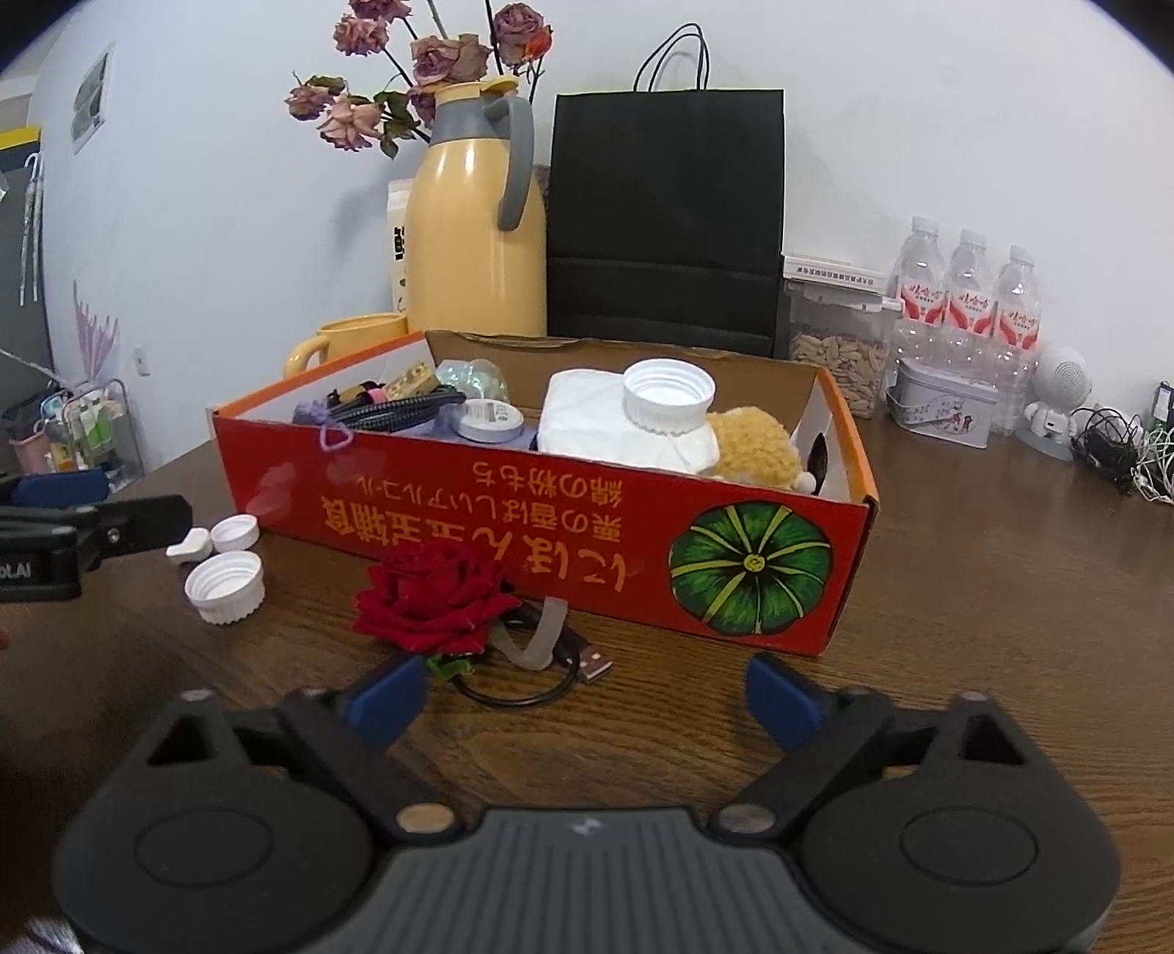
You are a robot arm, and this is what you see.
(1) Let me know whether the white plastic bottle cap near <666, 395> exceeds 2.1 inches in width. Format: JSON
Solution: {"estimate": false}
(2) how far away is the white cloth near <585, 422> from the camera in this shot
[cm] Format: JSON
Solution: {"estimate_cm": 24.2}
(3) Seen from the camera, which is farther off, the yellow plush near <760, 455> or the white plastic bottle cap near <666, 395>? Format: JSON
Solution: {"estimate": "yellow plush"}
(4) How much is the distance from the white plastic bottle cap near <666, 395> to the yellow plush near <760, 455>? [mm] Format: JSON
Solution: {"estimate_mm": 68}
